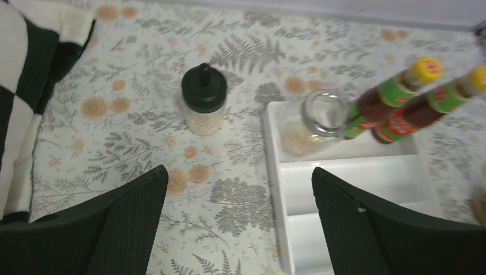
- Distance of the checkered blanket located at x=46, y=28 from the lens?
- 15.4 inches
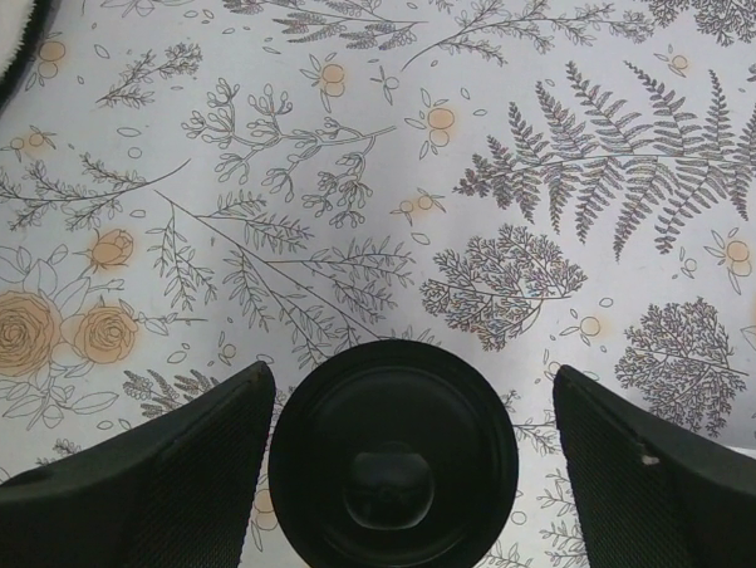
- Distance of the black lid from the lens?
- 5.0 inches
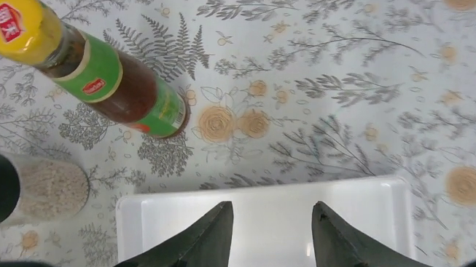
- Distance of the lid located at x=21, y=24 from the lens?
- 5.8 inches
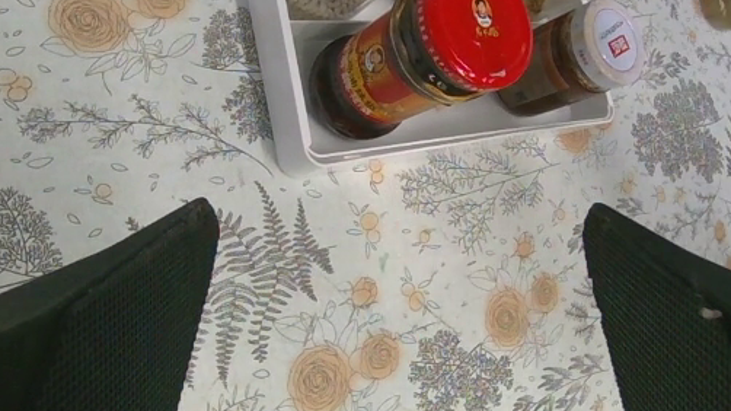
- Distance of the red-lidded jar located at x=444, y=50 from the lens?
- 11.1 inches
